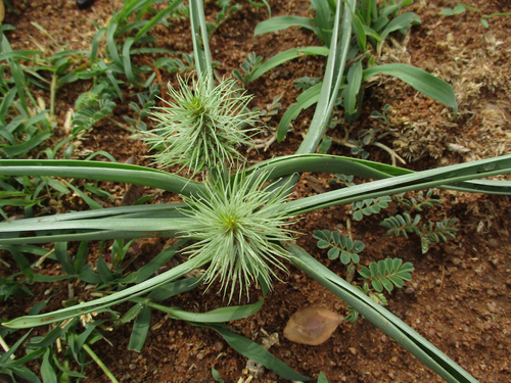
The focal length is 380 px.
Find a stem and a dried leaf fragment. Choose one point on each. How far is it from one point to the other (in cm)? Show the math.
Stem: pixel (53, 94), depth ~ 15.7 cm
Dried leaf fragment: pixel (312, 326), depth ~ 11.6 cm
Offset across the image ~ 13.0 cm
Depth offset = 15.7 - 11.6 = 4.1 cm
Distance = sqrt(offset across the image**2 + depth offset**2) = sqrt(13.0**2 + 4.1**2) = 13.6 cm
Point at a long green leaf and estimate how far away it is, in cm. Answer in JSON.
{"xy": [417, 82], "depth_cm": 13.0}
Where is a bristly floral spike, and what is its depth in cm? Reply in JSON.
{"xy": [238, 231], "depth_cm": 9.0}
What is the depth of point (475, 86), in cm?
13.6
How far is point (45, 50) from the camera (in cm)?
16.6
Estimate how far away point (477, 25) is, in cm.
15.0
